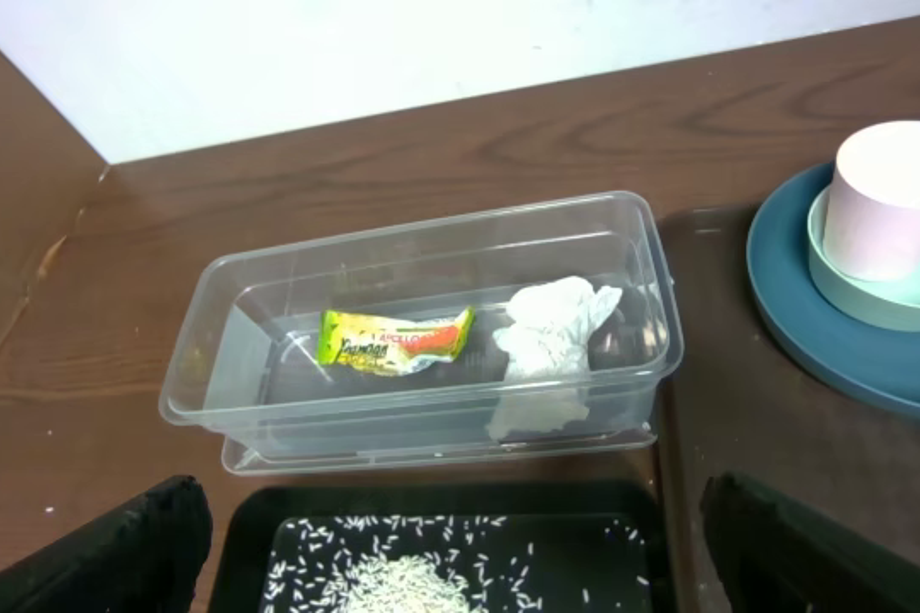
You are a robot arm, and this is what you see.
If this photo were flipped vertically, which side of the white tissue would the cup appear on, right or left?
Right.

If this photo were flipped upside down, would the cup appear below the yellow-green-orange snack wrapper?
Yes.

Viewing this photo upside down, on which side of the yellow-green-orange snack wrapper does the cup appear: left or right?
Left.

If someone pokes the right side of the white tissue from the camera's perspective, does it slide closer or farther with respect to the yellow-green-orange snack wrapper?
Closer.

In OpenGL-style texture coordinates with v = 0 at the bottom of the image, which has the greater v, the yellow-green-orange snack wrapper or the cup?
The cup.

